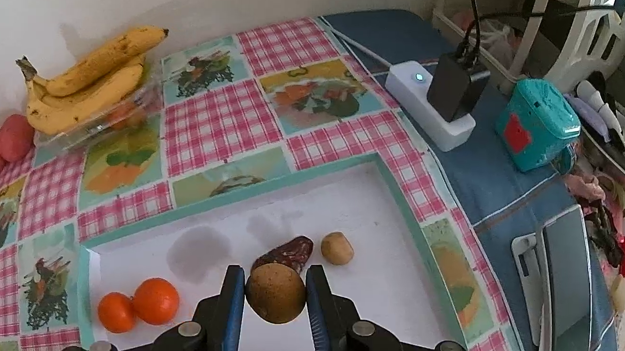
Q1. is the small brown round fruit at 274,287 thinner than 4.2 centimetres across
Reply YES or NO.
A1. YES

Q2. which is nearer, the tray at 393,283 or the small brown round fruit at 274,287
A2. The small brown round fruit

